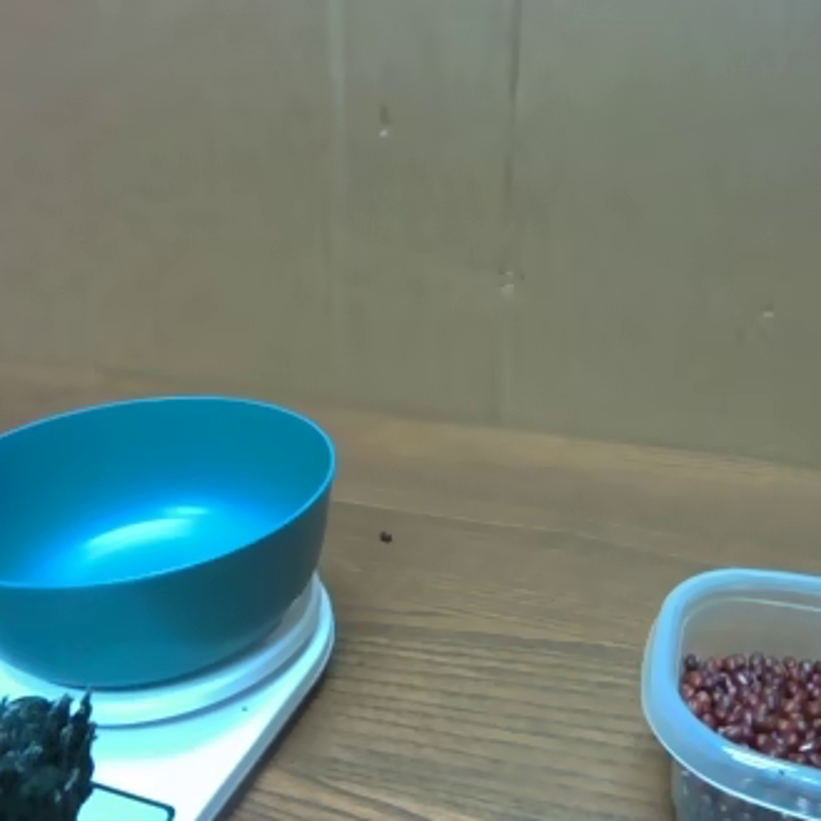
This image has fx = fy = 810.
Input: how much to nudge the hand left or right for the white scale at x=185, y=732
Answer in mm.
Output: 118 to the left
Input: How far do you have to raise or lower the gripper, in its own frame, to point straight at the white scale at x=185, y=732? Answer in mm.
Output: 160 down
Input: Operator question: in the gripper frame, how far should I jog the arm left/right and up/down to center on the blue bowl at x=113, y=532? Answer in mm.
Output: 186 to the left, then 133 down
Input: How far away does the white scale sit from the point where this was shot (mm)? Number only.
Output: 312
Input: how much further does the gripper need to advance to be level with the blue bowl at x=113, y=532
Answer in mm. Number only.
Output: 271
